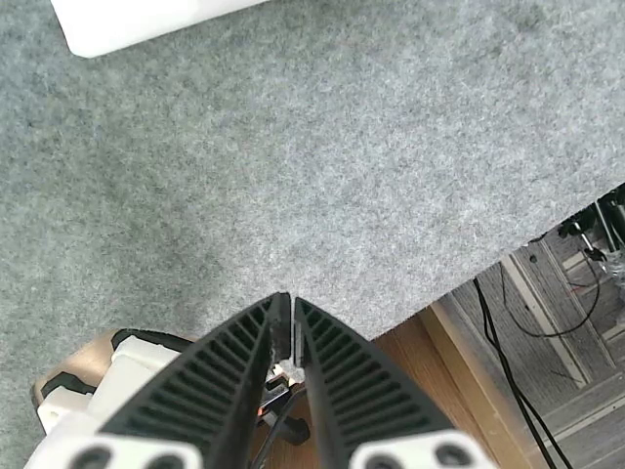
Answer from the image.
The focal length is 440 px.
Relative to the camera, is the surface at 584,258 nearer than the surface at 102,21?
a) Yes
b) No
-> b
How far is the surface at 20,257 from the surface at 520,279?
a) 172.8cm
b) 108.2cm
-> b
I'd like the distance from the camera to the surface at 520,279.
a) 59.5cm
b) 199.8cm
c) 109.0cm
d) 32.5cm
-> c
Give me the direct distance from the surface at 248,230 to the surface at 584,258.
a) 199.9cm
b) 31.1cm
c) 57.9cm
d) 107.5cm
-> d
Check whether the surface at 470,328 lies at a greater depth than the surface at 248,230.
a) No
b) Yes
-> b
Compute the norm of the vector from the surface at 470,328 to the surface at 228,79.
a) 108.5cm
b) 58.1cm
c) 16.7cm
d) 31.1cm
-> a
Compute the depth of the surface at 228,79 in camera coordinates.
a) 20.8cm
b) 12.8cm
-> a
